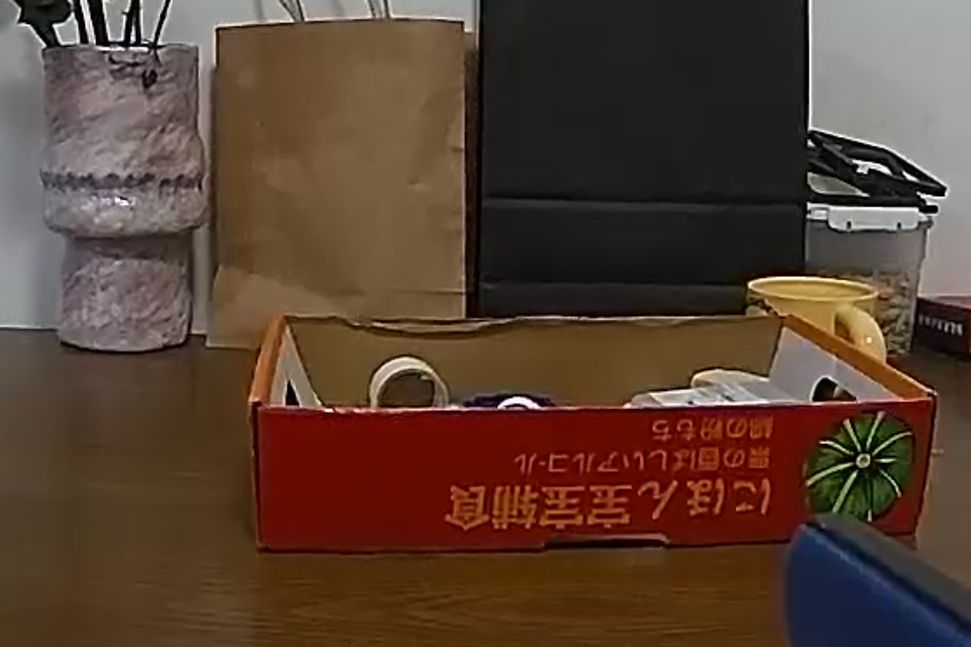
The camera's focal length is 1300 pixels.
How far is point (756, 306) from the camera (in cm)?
87.8
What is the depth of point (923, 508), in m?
0.63
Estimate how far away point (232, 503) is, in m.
0.66
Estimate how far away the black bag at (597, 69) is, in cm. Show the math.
Real size ≈ 25.3 cm
Edges: (479, 69), (806, 69)
Size in pixels = 806 - 479 = 327 px
Distance from the camera = focal length × real size / size in pixels = 1300 × 25.3 / 327 = 100.6 cm
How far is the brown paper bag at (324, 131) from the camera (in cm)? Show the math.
Real size ≈ 20.7 cm
Edges: (212, 131), (463, 133)
Size in pixels = √((463 - 212)² + (133 - 131)²) = 251 px
Distance from the camera = focal length × real size / size in pixels = 1300 × 20.7 / 251 = 107.2 cm
